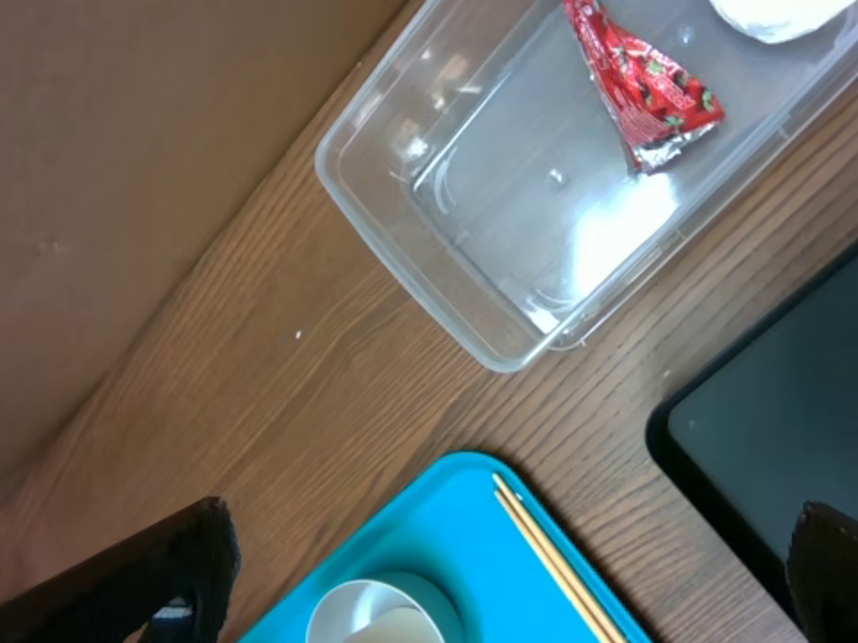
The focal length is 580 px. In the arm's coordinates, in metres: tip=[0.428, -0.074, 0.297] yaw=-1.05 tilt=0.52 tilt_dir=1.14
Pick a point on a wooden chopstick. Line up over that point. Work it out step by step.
Wooden chopstick: at (576, 586)
Going straight down, the gripper lands at: (657, 364)
Error right in the image ~ -0.052 m
Error up in the image ~ -0.155 m
Image right, in the arm's axes = (cos(yaw), sin(yaw)) = (cos(-1.05), sin(-1.05)) = (0.498, -0.867)
Image up, in the arm's axes = (-sin(yaw), cos(yaw)) = (0.867, 0.498)
Move = error right * image right + error up * image up = -0.052 * (0.498, -0.867) + (-0.155) * (0.867, 0.498) = (-0.160, -0.032) m
New position = tip + move = (0.428, -0.074) + (-0.160, -0.032) = (0.268, -0.106) m
Length of the move = sqrt((-0.160)**2 + (-0.032)**2) = 0.163 m
Already lined up (within 0.02 m)? 0.163 >= 0.02, so no
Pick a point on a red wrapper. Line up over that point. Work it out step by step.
Red wrapper: at (664, 108)
Going straight down, the gripper lands at: (657, 364)
Error right in the image ~ 0.005 m
Error up in the image ~ 0.163 m
Image right, in the arm's axes = (cos(yaw), sin(yaw)) = (cos(-1.05), sin(-1.05)) = (0.498, -0.867)
Image up, in the arm's axes = (-sin(yaw), cos(yaw)) = (0.867, 0.498)
Move = error right * image right + error up * image up = 0.005 * (0.498, -0.867) + 0.163 * (0.867, 0.498) = (0.144, 0.077) m
New position = tip + move = (0.428, -0.074) + (0.144, 0.077) = (0.572, 0.003) m
Length of the move = sqrt(0.144**2 + 0.077**2) = 0.163 m
Already lined up (within 0.02 m)? 0.163 >= 0.02, so no
